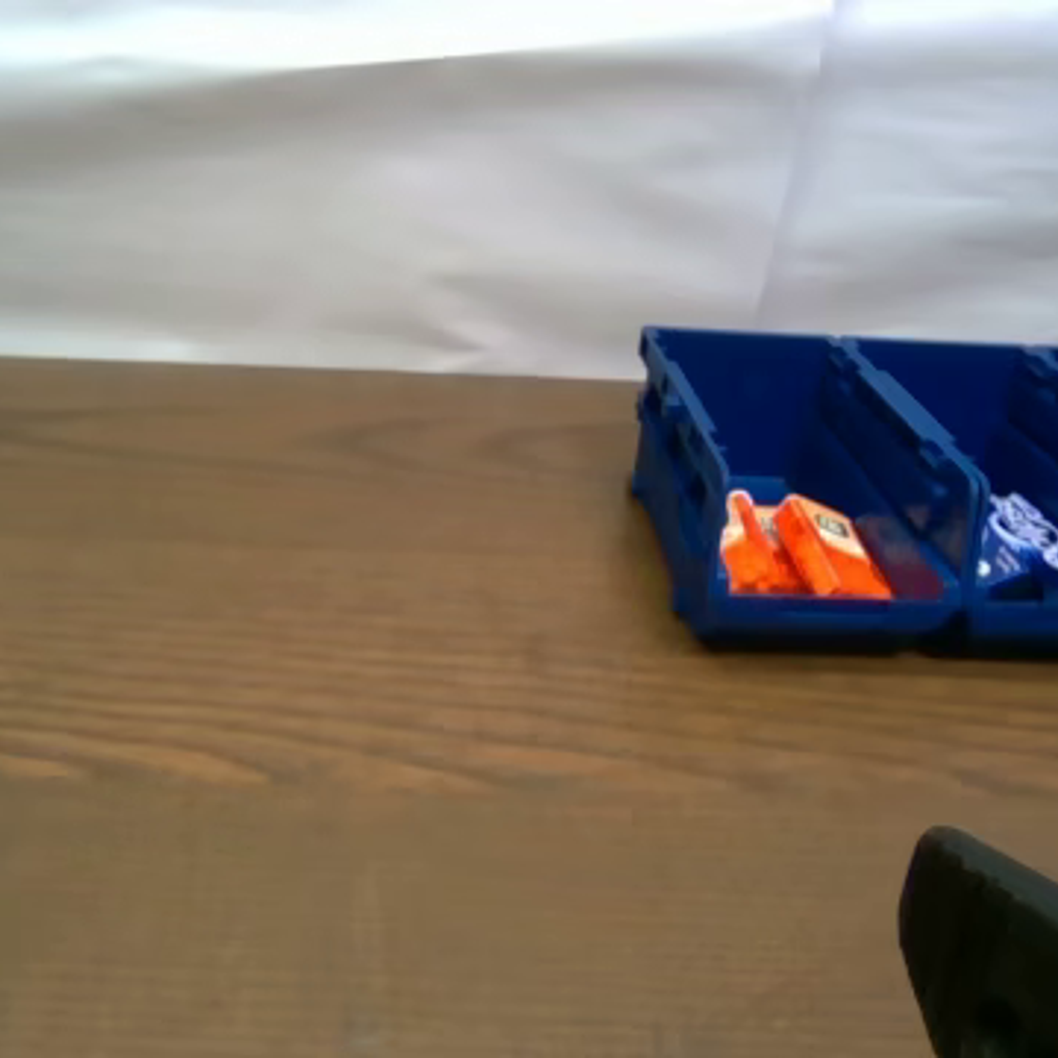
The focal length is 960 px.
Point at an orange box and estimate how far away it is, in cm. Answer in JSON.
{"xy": [818, 539], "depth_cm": 38.7}
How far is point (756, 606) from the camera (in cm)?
36.2
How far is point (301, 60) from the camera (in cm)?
49.2
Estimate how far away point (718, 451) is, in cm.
35.7
